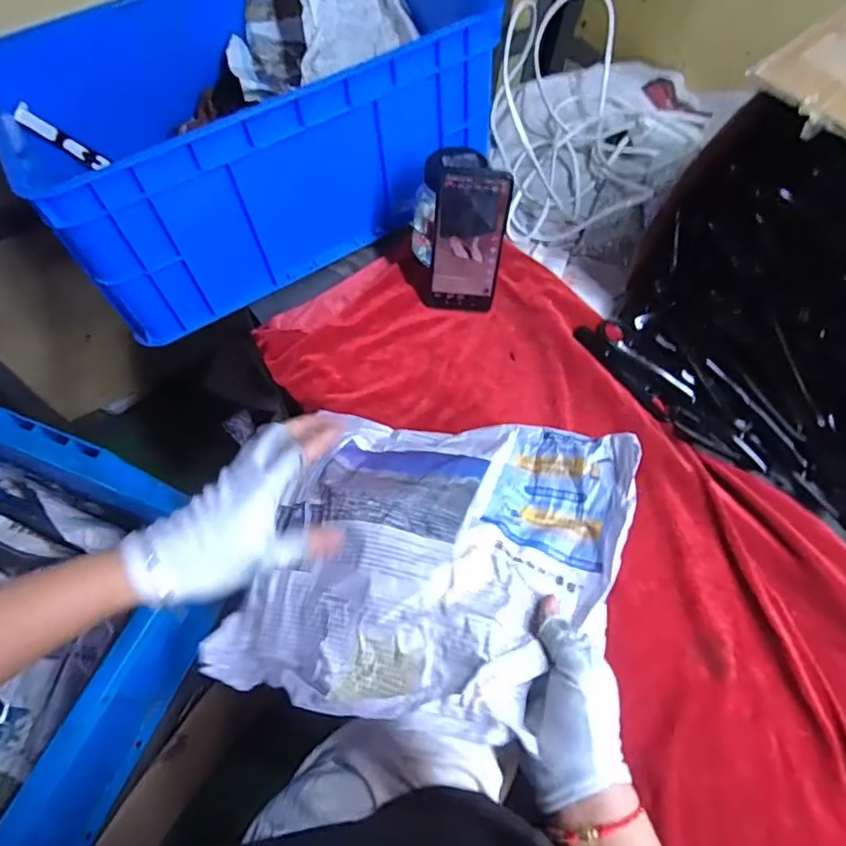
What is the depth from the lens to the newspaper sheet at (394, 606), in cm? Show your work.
Edges: (254, 578), (603, 645)
True size across the line of sight ≈ 29.8 cm
Size in the image = √((603 - 254)² + (645 - 578)²) = 355 px
Focal length ≈ 550 px
Distance from the camera = focal length × true size / size in the image = 550 × 29.8 / 355 = 46.2 cm
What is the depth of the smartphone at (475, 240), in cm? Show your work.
Edges: (481, 169), (463, 310)
True size across the line of sight ≈ 15.9 cm
Size in the image = √((481 - 463)² + (310 - 169)²) = 142 px
Distance from the camera = focal length × true size / size in the image = 550 × 15.9 / 142 = 61.6 cm
